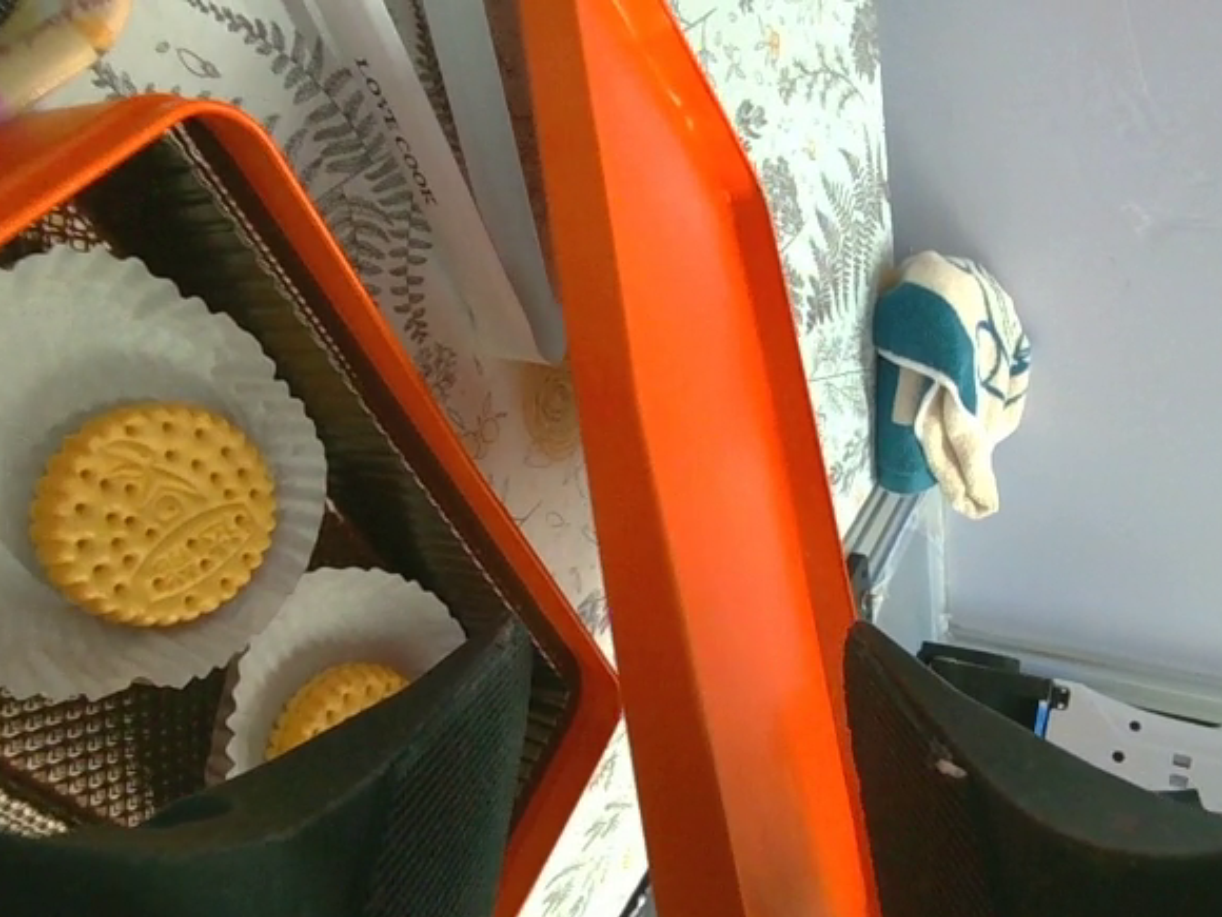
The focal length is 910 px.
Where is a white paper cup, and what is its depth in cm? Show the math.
Pixel: (62, 338)
Edges: (65, 249), (65, 696)
Size in the image = 696 - 249 = 447 px
Real size: about 8.2 cm
Distance = focal length * real size / size in the image = 910 * 8.2 / 447 = 16.7 cm
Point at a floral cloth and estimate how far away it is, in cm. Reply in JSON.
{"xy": [786, 51], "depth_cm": 45.3}
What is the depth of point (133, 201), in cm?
17.2
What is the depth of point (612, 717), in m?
0.28
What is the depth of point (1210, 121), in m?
0.57
